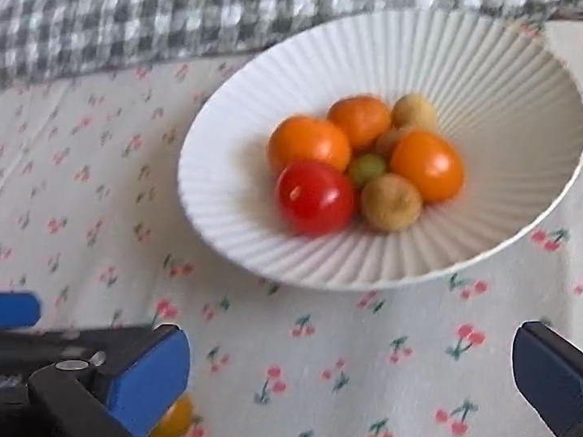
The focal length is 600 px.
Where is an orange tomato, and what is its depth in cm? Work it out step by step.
Pixel: (425, 159)
Edges: (399, 139), (459, 192)
Span in pixels = sqrt((459 - 399)^2 + (192 - 139)^2) = 80 px
Physical span: about 3.9 cm
Depth = focal length * physical span / span in pixels = 600 * 3.9 / 80 = 29.2 cm
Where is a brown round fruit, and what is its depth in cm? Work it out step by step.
Pixel: (389, 199)
Edges: (372, 180), (409, 226)
Span in pixels = sqrt((409 - 372)^2 + (226 - 180)^2) = 59 px
Physical span: about 2.7 cm
Depth = focal length * physical span / span in pixels = 600 * 2.7 / 59 = 27.5 cm
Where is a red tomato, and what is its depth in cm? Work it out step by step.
Pixel: (317, 199)
Edges: (307, 160), (325, 233)
Span in pixels = sqrt((325 - 307)^2 + (233 - 160)^2) = 75 px
Physical span: about 3.5 cm
Depth = focal length * physical span / span in pixels = 600 * 3.5 / 75 = 28.0 cm
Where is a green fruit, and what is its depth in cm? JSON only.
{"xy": [366, 166], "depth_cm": 30.7}
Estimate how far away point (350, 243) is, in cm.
28.5
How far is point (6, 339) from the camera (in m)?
0.176
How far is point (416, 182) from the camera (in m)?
0.294
